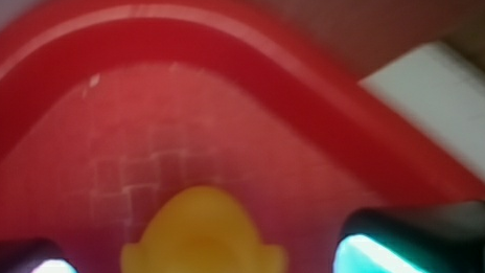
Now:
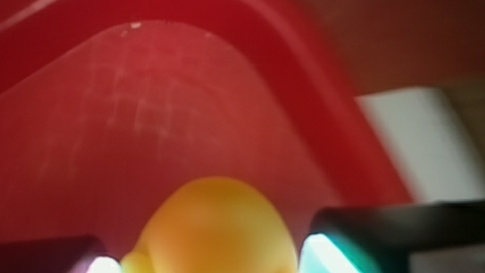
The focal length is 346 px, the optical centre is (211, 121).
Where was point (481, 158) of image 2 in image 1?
out of view
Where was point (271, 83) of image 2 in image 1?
[257, 96]
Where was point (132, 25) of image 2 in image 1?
[90, 82]
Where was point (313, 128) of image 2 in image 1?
[318, 130]
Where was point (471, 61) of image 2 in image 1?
out of view
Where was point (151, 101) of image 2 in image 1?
[132, 156]
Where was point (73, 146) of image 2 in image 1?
[61, 229]
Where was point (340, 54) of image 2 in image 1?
[319, 41]
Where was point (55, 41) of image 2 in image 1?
[13, 122]
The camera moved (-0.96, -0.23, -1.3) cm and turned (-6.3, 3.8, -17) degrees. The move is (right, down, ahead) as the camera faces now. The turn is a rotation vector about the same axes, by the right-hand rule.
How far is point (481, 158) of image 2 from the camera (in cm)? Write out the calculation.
Match in image 1: out of view, so can't triangulate
Estimated depth: about 13.4 cm
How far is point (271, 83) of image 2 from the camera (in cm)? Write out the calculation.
Match in image 1: (257, 96)
Lens distortion: small
Corrected for the turn = (257, 96) rotated by (6.3, -3.8, 17) degrees = (245, 69)
Shift in x = 245 - 271 = -26 px
Pixels from centre = 245 - 211 = 34 px
Depth = (focal length * move right - pixels from centre * move ahead) / shift = (346 * (-0.96) - 34 * (-1.3)) / (-26) = (-332.16 - (-44.2)) / (-26) = -287.96 / (-26) = 11.1 cm
